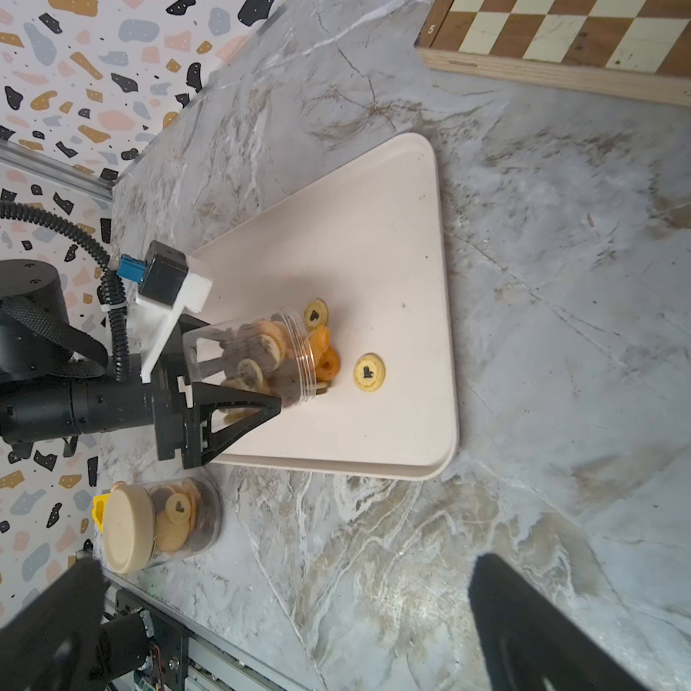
Turn this picture through a half turn: is the beige lid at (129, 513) then on the right or left of it?
Right.

Facing the lens head-on, would the beige lid be off to your left or right?
Right.

